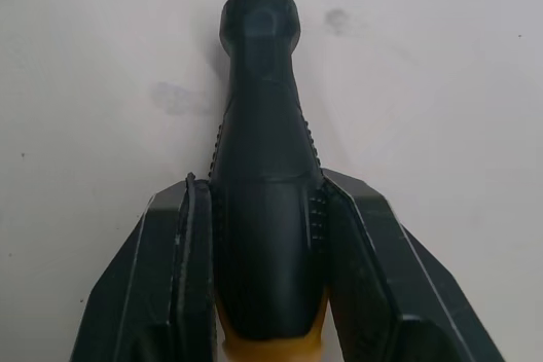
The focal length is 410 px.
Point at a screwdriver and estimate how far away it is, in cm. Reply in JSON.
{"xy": [266, 174], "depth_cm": 7.9}
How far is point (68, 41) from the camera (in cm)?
11.2
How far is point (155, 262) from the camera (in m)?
0.063
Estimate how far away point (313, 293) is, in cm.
7.5
